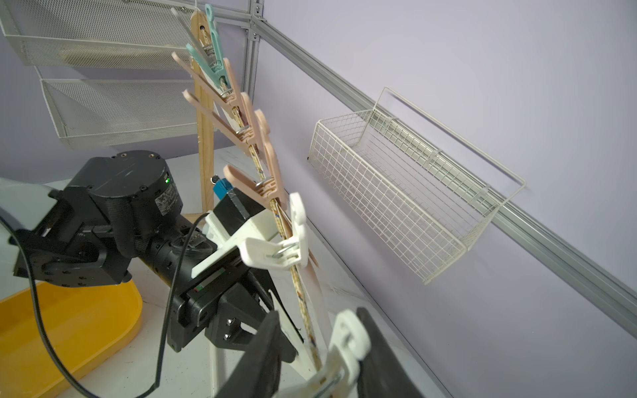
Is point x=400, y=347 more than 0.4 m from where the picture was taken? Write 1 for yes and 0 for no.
1
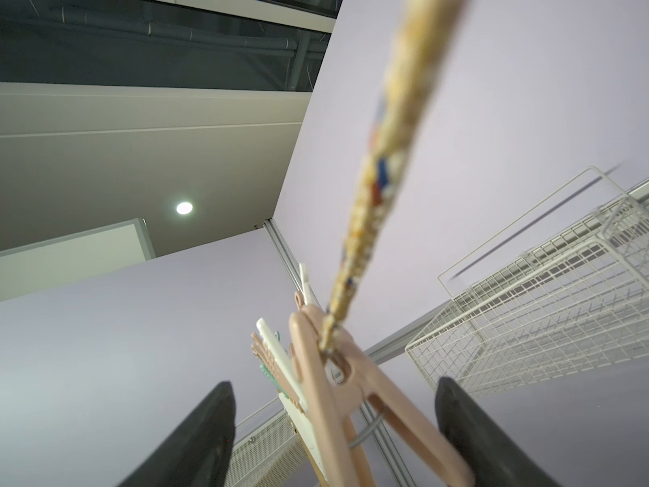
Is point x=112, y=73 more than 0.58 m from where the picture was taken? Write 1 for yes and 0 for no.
1
